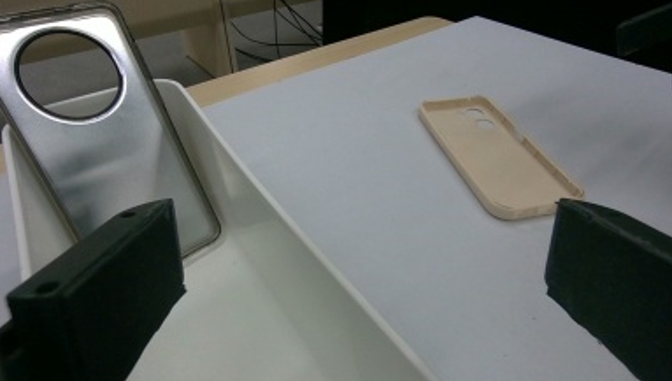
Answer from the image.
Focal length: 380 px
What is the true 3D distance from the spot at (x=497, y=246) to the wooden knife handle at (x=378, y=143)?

No wooden knife handle in view, so I can't say.

